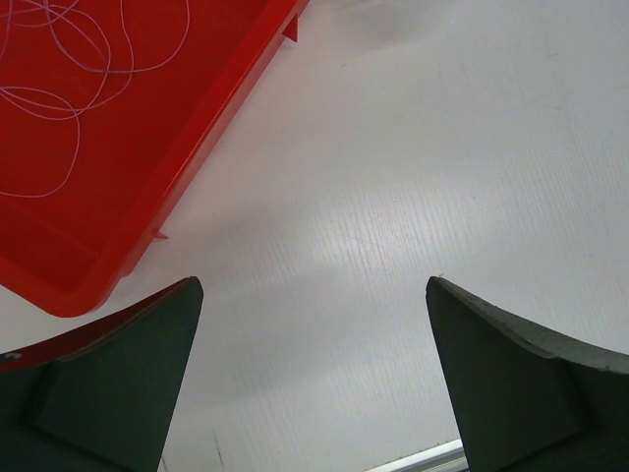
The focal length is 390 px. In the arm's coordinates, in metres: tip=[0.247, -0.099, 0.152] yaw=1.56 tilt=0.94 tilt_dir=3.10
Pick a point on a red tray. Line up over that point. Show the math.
Red tray: pixel (73, 241)
Where the gripper would land: (294, 278)
Error right in the picture ≈ -0.161 m
Error up in the picture ≈ 0.027 m
Picture right, in the arm's axes = (cos(yaw), sin(yaw)) = (cos(1.56), sin(1.56)) = (0.011, 1.000)
Picture up, in the arm's axes = (-sin(yaw), cos(yaw)) = (-1.000, 0.011)
Move = error right * picture right + error up * picture up = -0.161 * (0.011, 1.000) + 0.027 * (-1.000, 0.011) = (-0.029, -0.161) m
Goal = tip + move = (0.247, -0.099) + (-0.029, -0.161) = (0.218, -0.260) m
Length of the move = sqrt((-0.029)^2 + (-0.161)^2) = 0.164 m
Already lined up (within 0.02 m)? 0.164 >= 0.02, so no
